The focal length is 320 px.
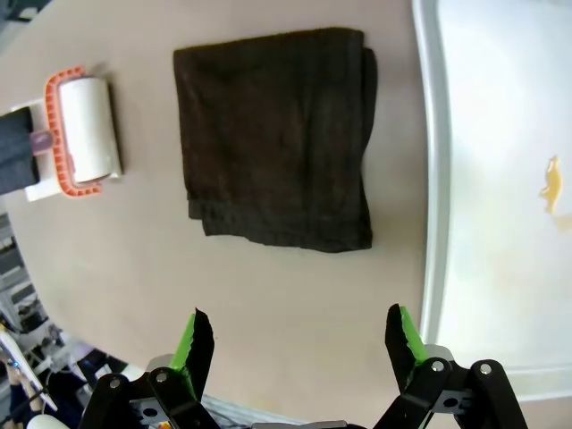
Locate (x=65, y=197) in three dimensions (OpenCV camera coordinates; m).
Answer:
(-0.320, -0.034, 0.399)

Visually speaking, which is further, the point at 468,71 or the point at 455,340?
the point at 455,340

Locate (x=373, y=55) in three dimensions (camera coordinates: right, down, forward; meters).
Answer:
(0.059, -0.113, 0.199)

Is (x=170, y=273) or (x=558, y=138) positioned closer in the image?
(x=558, y=138)

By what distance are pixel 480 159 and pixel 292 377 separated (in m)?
0.293

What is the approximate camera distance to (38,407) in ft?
4.899

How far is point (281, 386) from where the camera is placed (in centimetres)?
35.4

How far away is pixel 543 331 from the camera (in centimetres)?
21.1

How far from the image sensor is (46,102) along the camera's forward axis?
0.258m

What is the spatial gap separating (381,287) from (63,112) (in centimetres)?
35.0

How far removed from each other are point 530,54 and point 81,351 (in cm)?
248.0

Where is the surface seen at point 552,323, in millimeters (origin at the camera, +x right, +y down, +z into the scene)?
(232, 90, 206)

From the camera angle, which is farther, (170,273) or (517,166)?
(170,273)

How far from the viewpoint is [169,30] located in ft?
0.820

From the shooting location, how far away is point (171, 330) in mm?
396

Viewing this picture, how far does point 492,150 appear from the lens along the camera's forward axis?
189 millimetres

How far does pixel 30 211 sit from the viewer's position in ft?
1.539

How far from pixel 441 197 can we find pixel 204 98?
7.83 inches

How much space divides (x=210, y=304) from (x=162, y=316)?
0.098 metres

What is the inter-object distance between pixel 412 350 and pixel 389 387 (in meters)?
0.242

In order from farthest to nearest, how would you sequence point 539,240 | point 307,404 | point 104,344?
point 104,344
point 307,404
point 539,240

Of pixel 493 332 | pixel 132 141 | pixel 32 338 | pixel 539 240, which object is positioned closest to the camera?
pixel 539 240

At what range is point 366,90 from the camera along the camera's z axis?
208 mm
